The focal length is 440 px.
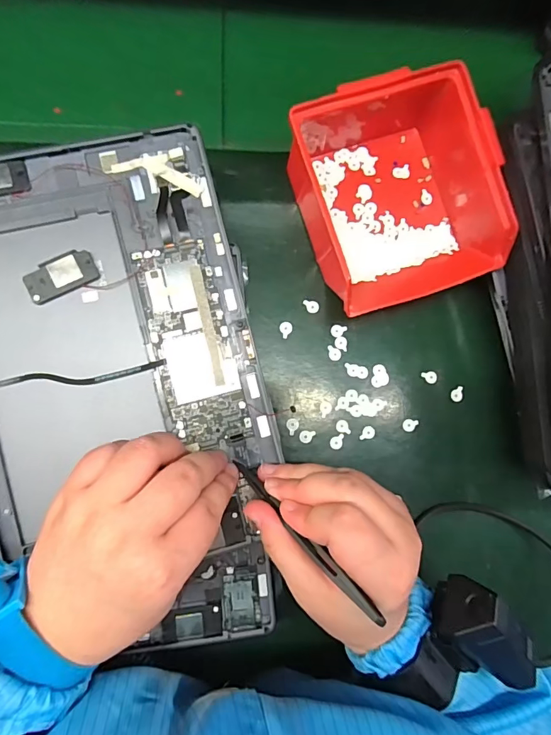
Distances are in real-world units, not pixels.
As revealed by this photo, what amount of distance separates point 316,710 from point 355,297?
0.240m

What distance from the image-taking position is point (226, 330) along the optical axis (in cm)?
26.7

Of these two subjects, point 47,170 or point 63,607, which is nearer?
point 63,607

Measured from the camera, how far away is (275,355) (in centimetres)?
32.1

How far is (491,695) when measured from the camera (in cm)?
25.5

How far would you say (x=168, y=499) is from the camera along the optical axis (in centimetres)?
20.3

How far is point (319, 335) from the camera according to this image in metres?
0.327

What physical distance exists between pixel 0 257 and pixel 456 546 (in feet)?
1.186

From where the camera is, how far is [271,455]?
0.875 feet

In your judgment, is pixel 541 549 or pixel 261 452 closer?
pixel 261 452

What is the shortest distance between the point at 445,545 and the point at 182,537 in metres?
0.215

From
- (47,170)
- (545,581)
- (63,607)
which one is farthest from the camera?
(545,581)

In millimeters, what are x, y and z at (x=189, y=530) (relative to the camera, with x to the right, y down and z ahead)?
(-41, 77, 206)

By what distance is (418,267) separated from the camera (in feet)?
1.059

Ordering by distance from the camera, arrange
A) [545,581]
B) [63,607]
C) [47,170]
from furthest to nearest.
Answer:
[545,581] → [47,170] → [63,607]

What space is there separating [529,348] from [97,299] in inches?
10.96

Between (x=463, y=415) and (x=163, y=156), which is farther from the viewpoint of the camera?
(x=463, y=415)

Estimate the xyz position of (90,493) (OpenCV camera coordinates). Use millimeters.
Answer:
(-86, 59, 204)

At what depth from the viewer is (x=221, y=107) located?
0.343 metres

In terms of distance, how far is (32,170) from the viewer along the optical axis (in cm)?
25.7

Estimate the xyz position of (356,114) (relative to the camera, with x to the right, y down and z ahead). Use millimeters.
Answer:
(61, -191, 329)

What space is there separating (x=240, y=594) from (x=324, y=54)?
42.3 centimetres

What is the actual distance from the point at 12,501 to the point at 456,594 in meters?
0.253
